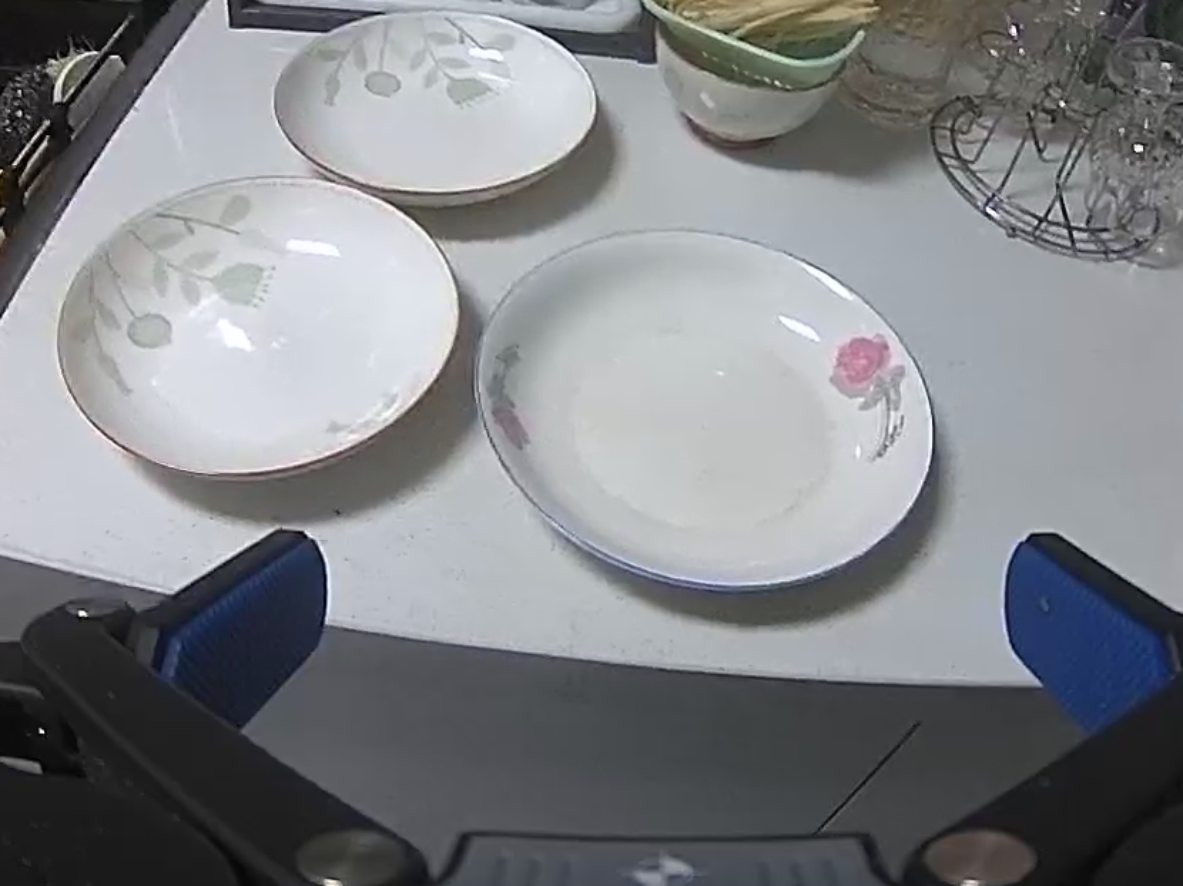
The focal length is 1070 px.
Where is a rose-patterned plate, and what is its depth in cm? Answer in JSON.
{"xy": [704, 408], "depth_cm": 48.8}
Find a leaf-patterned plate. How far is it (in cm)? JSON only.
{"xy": [260, 321], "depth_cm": 48.2}
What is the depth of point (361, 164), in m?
0.58
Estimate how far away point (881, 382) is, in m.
0.49
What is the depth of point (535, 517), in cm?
43.7
